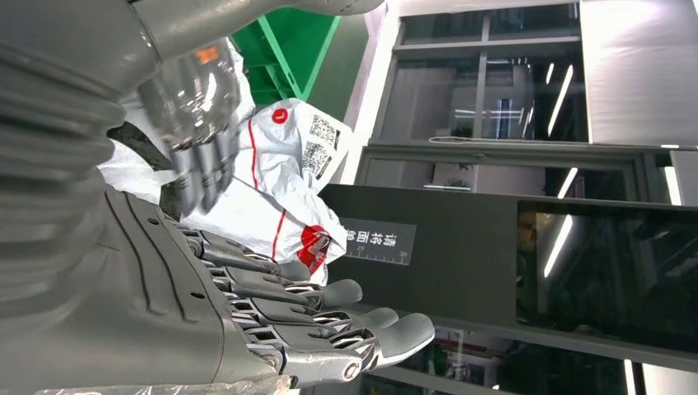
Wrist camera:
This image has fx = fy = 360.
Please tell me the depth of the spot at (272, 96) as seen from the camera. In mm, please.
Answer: 559 mm from the camera.
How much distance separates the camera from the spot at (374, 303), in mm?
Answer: 354 mm or so.
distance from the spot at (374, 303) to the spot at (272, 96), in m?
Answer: Approximately 0.367 m.
